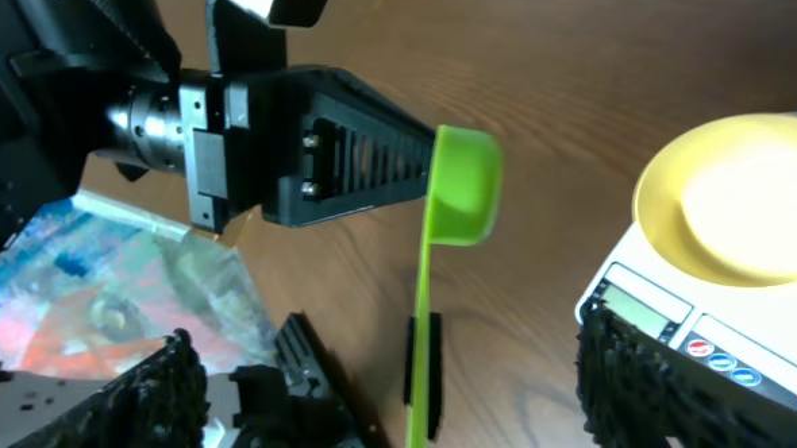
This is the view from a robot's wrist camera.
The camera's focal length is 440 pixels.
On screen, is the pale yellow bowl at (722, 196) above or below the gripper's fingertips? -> The pale yellow bowl at (722, 196) appears above the gripper's fingertips in the image.
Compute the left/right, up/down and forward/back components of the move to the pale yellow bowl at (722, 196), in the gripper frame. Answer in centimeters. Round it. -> Move the gripper 25cm right, 6cm down and 22cm forward.
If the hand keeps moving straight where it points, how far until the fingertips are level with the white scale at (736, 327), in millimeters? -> 167mm along the approach axis.
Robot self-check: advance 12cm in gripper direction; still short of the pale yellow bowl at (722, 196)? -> yes
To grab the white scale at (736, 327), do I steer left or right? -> Right, I think.
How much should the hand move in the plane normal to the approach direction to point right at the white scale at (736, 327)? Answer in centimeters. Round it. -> The in-plane displacement from the gripper axis to the white scale at (736, 327) amounts to 25cm right and 13cm down.
